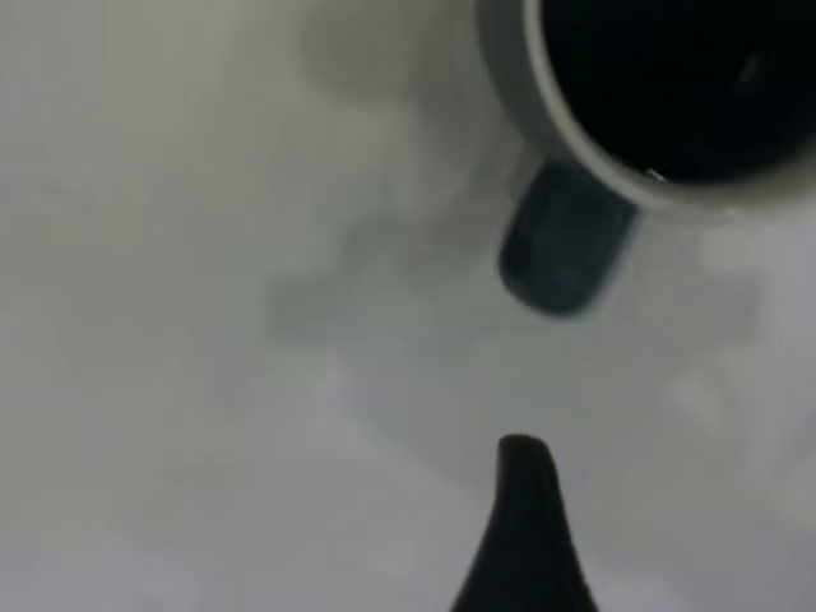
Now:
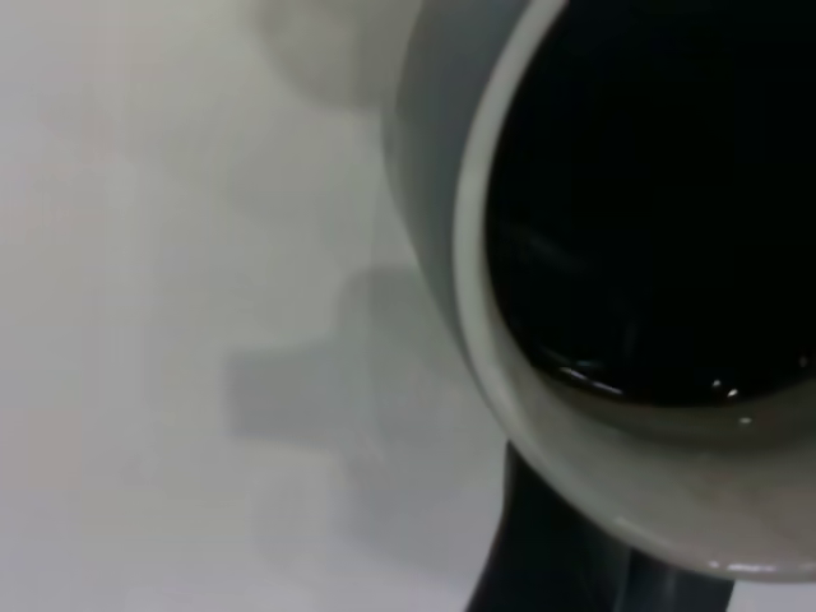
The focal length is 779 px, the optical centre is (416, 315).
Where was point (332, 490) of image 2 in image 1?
[406, 95]
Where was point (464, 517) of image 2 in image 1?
[499, 162]
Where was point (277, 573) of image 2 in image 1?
[330, 154]
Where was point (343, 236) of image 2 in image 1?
out of view
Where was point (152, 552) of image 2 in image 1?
[238, 93]
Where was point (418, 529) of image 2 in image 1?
[459, 160]
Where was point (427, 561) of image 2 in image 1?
[453, 192]
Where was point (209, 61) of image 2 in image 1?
out of view
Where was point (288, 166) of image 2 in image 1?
out of view
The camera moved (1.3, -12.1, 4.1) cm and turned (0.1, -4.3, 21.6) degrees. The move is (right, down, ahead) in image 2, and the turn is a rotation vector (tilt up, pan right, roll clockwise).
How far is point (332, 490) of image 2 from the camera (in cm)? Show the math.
Same point in image 1: (406, 95)
Lens distortion: small
Without the rotation = (406, 95) rotated by (-0.1, 4.3, -21.6) degrees = (383, 105)
Disparity in y = 105 - 490 = -385 px
Pixels from centre = 105 - 315 = -210 px
Depth = (focal length * move down - pixels from centre * move ahead) / disparity = (779 * (-12.1) - (-210) * 4.1) / (-385) = (-9425.9 - (-861)) / (-385) = -8564.9 / (-385) = 22.2 cm
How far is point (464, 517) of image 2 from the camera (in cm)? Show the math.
Same point in image 1: (499, 162)
Lens distortion: small
Without the rotation = (499, 162) rotated by (-0.1, 4.3, -21.6) degrees = (495, 131)
Disparity in y = 131 - 517 = -386 px
Pixels from centre = 131 - 315 = -184 px
Depth = (focal length * move down - pixels from centre * move ahead) / disparity = (779 * (-12.1) - (-184) * 4.1) / (-386) = (-9425.9 - (-754.4)) / (-386) = -8671.5 / (-386) = 22.5 cm
